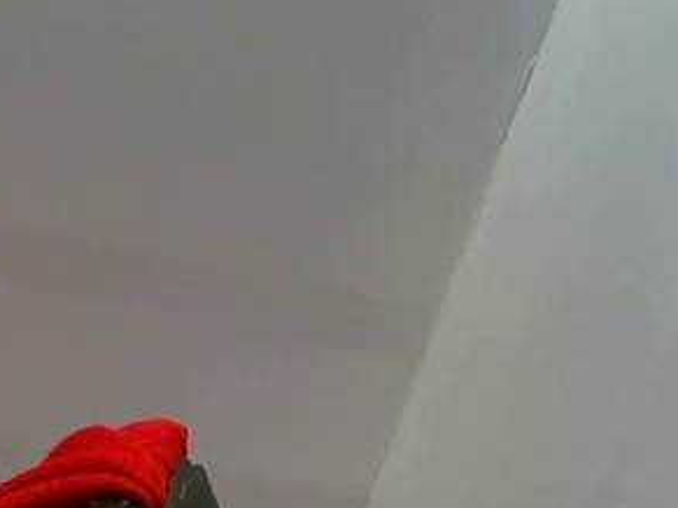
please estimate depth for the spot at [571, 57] 71.8 centimeters
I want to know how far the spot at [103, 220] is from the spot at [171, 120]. 9.2 centimeters
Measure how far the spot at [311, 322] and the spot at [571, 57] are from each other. 28.2 centimeters
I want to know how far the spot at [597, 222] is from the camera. 64.2 centimeters
